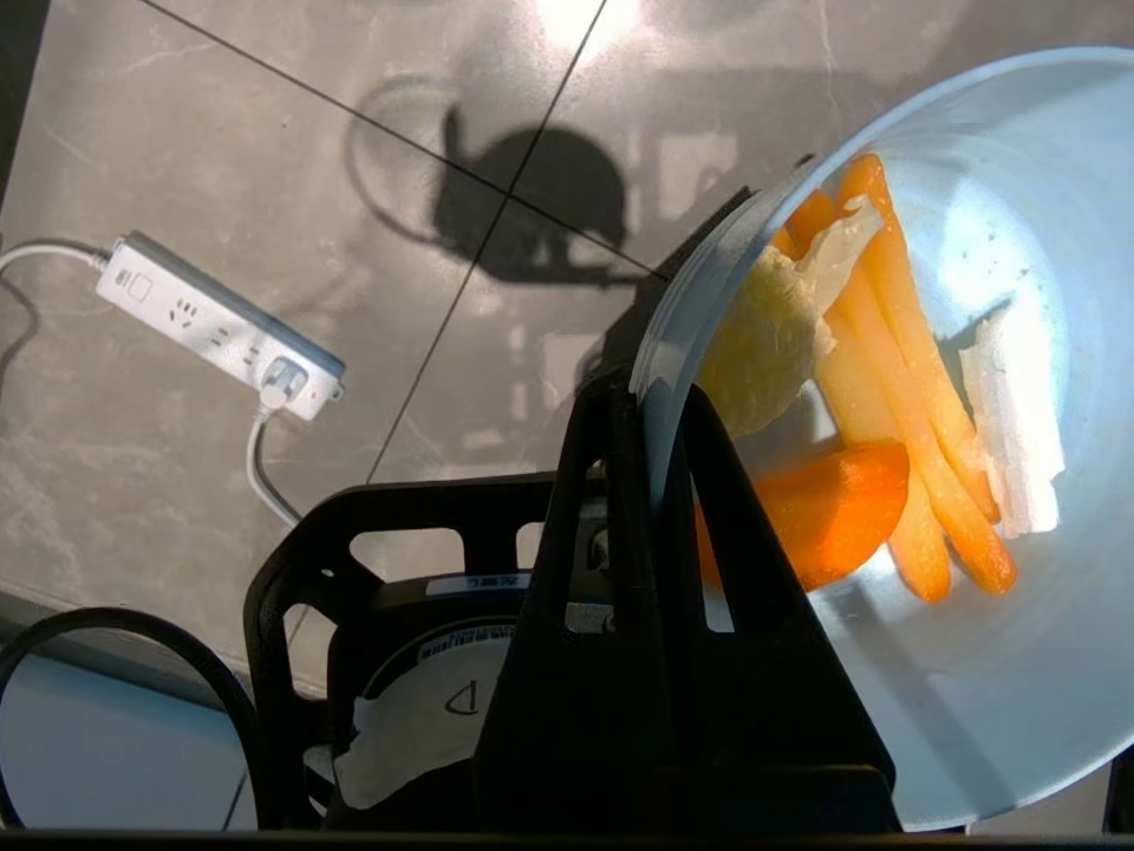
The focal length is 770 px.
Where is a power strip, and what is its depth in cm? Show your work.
Location: (167, 293)
Endpoints: (204, 359), (242, 297)
Size in the image = √((242 - 204)² + (359 - 297)²) = 73 px
True size ≈ 6.3 cm
Depth = focal length × true size / size in the image = 770 × 6.3 / 73 = 66.5 cm
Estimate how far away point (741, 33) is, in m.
0.618
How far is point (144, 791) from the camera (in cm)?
73.3
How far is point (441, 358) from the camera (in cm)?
72.5
